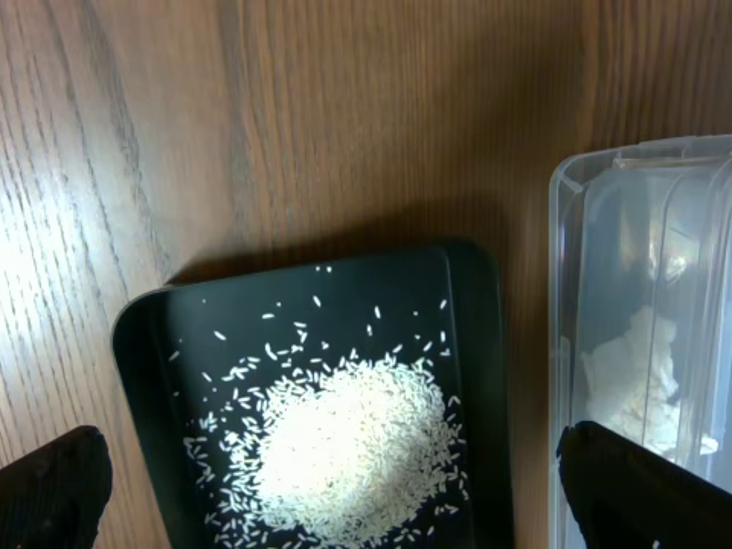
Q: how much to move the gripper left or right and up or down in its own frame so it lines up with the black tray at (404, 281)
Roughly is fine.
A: The alignment correction needed for the black tray at (404, 281) in the tool frame is 2 in right and 2 in down.
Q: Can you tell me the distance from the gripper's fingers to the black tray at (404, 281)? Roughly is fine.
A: Straight-line range from the fingertips to the black tray at (404, 281): 8 in.
